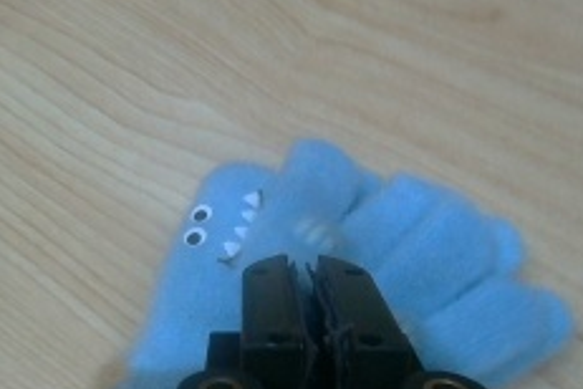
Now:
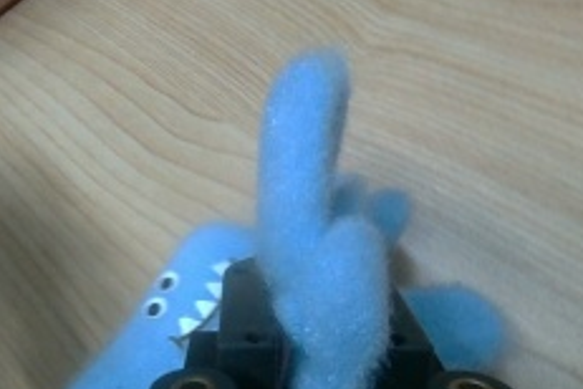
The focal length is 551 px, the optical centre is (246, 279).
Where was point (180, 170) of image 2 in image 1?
[157, 143]
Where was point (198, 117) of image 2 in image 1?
[164, 93]
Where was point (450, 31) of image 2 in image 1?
[380, 30]
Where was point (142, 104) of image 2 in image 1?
[102, 78]
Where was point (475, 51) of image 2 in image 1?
[403, 49]
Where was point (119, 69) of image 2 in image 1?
[69, 41]
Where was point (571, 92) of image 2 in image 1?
[478, 87]
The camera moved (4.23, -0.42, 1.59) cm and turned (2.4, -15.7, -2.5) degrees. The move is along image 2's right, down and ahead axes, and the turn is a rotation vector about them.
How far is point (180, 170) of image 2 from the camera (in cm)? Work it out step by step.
Same point in image 1: (157, 143)
Lens distortion: small
Corrected for the turn = (157, 143) rotated by (-2.4, 15.7, 2.5) degrees = (315, 168)
Parallax in x = 315 - 180 = 135 px
Pixels from centre = 315 - 246 = 69 px
Depth = (focal length × move right - pixels from centre × move ahead) / parallax = (551 × 4.23 - 69 × 1.59) / 135 = (2330.73 - 109.71) / 135 = 2221.02 / 135 = 16.5 cm
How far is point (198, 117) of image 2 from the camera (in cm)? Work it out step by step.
Same point in image 1: (164, 93)
Lens distortion: small
Corrected for the turn = (164, 93) rotated by (-2.4, 15.7, 2.5) degrees = (324, 119)
Parallax in x = 324 - 198 = 126 px
Pixels from centre = 324 - 246 = 78 px
Depth = (focal length × move right - pixels from centre × move ahead) / parallax = (551 × 4.23 - 78 × 1.59) / 126 = (2330.73 - 124.02) / 126 = 2206.71 / 126 = 17.5 cm
